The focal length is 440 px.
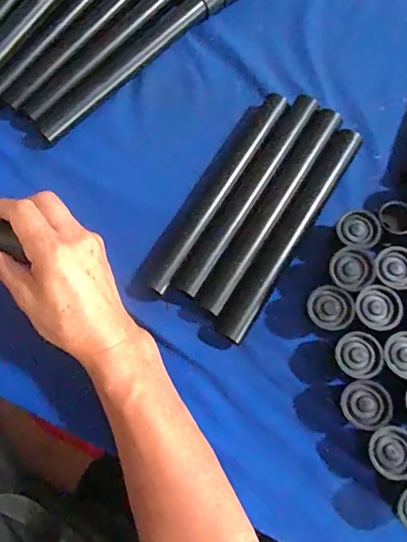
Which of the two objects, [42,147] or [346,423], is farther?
[42,147]

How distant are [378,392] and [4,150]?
406 millimetres

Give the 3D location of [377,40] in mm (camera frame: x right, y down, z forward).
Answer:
(173, -234, 462)

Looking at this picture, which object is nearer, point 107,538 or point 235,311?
point 235,311

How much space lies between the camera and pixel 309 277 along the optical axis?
0.40m

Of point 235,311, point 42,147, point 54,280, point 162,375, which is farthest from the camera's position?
point 42,147

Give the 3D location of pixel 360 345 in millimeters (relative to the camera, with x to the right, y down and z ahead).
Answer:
(119, 58, 358)

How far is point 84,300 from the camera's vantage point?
308 mm

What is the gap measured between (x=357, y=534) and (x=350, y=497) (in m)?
0.03

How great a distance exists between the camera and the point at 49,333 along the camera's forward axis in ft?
1.03

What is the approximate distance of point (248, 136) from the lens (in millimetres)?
420

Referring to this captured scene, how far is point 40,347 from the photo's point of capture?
0.40 metres

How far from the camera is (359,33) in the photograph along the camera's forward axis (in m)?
0.46

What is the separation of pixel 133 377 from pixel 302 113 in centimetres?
28.7

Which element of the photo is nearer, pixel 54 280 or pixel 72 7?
pixel 54 280

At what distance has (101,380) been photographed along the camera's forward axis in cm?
31.6

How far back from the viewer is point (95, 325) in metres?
0.31

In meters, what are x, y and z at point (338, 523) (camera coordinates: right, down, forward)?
(0.100, 0.192, 0.355)

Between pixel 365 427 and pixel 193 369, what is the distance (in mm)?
137

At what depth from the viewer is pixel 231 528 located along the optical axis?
0.30 metres

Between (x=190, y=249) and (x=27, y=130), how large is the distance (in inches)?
8.30

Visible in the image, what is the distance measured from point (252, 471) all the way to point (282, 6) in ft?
1.47

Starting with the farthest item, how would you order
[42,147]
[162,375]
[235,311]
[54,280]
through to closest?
1. [42,147]
2. [235,311]
3. [162,375]
4. [54,280]
